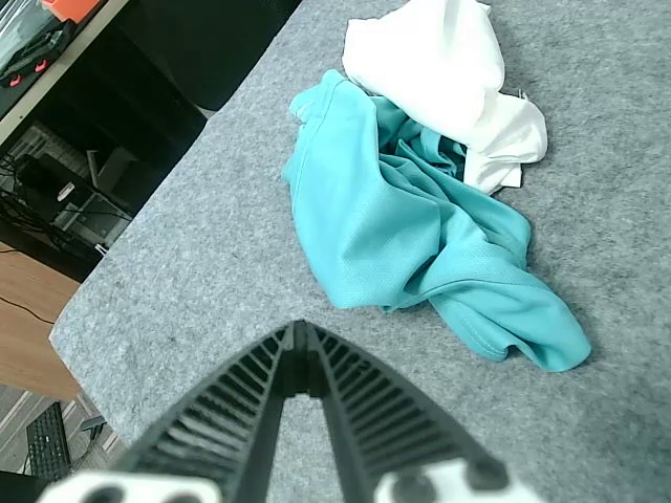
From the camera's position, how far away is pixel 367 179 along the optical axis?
0.249 m

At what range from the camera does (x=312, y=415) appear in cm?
27.6

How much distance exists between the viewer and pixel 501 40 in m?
0.358

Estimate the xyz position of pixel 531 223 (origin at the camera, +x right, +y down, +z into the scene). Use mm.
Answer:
(114, -17, 274)

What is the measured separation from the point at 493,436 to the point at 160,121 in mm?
980

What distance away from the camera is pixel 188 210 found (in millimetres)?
431

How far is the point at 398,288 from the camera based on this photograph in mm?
240

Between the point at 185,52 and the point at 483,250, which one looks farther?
the point at 185,52

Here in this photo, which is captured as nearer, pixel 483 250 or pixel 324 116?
pixel 483 250

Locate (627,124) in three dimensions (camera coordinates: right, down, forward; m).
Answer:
(0.172, -0.076, 0.279)

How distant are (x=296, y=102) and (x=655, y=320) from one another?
280 mm

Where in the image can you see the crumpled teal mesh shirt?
(409, 230)

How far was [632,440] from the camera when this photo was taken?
8.02 inches

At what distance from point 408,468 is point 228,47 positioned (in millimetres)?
754

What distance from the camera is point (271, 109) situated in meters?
0.450

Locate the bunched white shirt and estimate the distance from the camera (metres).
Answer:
[440,63], 0.296 metres

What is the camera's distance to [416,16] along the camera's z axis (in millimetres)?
335

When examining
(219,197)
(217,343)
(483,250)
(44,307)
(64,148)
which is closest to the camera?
(483,250)

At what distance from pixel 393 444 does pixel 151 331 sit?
0.325m
